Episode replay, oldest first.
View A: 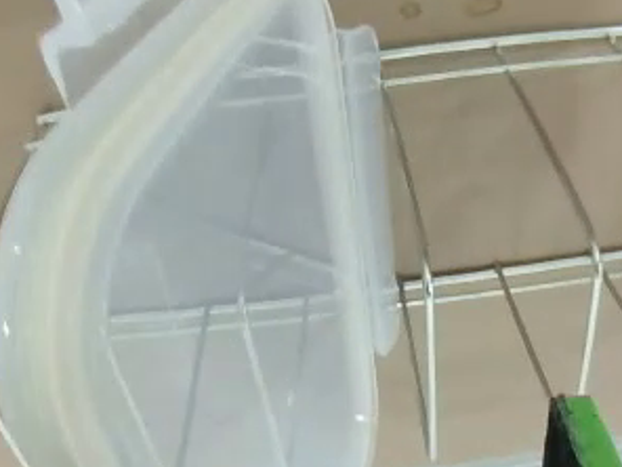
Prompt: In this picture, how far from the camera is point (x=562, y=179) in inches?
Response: approx. 10.2 inches

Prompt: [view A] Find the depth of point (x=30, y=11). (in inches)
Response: approx. 8.7 inches

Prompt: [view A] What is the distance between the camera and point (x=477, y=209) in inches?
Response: approx. 10.4 inches

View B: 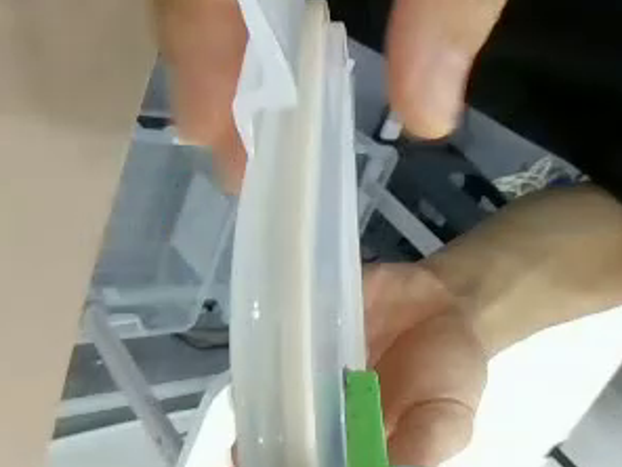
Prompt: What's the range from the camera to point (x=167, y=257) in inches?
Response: approx. 72.1 inches

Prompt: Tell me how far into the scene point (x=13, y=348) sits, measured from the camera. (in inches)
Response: approx. 21.7 inches

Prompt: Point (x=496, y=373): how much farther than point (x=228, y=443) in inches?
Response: approx. 14.6 inches

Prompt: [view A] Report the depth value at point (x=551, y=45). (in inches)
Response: approx. 9.0 inches

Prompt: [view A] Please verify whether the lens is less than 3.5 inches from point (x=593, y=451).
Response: no

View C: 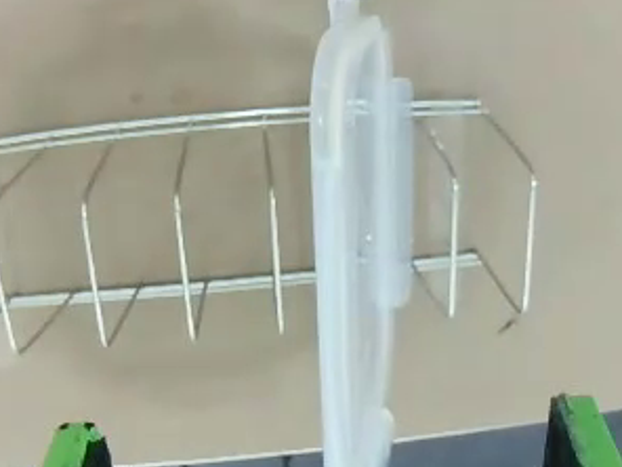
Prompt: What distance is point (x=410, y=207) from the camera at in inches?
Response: approx. 16.0 inches

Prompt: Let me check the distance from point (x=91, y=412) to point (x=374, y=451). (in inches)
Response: approx. 8.2 inches

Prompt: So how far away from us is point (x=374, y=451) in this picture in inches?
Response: approx. 12.2 inches

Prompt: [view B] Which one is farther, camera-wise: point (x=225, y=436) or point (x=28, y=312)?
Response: point (x=225, y=436)

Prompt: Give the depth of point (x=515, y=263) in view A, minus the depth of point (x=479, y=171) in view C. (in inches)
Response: -4.9 inches

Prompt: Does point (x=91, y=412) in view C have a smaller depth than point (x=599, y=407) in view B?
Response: yes

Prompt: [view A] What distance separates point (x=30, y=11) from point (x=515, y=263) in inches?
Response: approx. 7.5 inches

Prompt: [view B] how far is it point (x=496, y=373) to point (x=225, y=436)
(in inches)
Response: approx. 21.4 inches

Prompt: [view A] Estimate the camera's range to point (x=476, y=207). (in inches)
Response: approx. 10.4 inches

